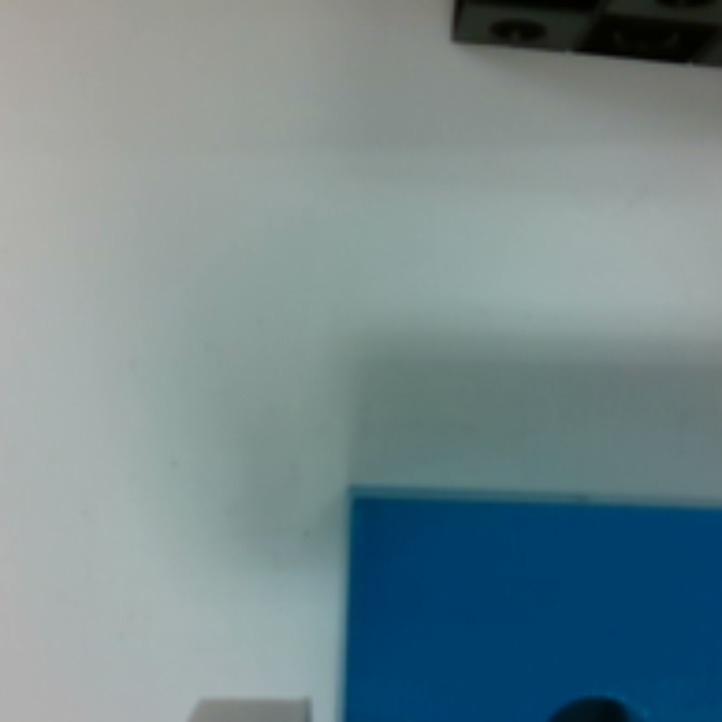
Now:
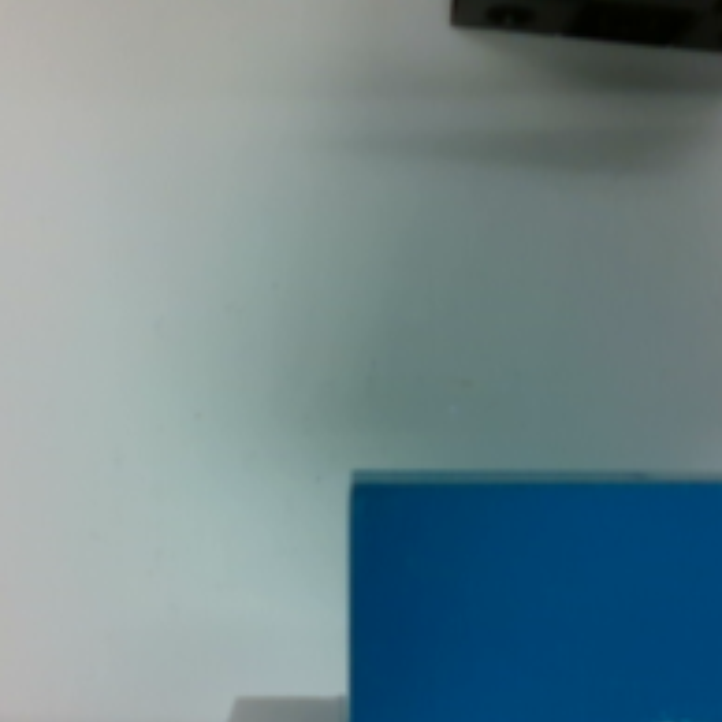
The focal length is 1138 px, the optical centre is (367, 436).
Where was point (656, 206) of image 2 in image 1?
[677, 235]
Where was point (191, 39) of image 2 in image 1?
[172, 58]
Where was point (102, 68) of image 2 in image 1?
[76, 90]
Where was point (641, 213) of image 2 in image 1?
[661, 243]
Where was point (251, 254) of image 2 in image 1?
[239, 290]
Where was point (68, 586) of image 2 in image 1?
[43, 650]
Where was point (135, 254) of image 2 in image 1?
[113, 291]
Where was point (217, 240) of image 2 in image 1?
[202, 275]
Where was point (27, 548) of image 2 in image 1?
out of view
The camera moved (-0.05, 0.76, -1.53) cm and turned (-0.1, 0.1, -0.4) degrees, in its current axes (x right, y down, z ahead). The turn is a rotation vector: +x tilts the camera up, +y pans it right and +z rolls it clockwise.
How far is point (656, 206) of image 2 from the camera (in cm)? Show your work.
Match in image 1: (677, 235)
Lens distortion: small
Without the rotation = (677, 235) rotated by (0.1, -0.1, 0.4) degrees = (676, 235)
Disparity in y = 235 - 206 = 29 px
Pixels from centre = 235 - 436 = -201 px
Depth = (focal length * move down - pixels from centre * move ahead) / disparity = (1138 * 0.76 - (-201) * (-1.53)) / 29 = (864.88 - 307.53) / 29 = 557.35 / 29 = 19.2 cm
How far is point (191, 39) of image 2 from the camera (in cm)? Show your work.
Match in image 1: (172, 58)
Lens distortion: small
Without the rotation = (172, 58) rotated by (0.1, -0.1, 0.4) degrees = (172, 54)
Disparity in x = 172 - 191 = -19 px
Pixels from centre = 172 - 367 = -195 px
Depth = (focal length * move right - pixels from centre * move ahead) / disparity = (1138 * (-0.05) - (-195) * (-1.53)) / (-19) = (-56.9 - 298.35) / (-19) = -355.25 / (-19) = 18.7 cm
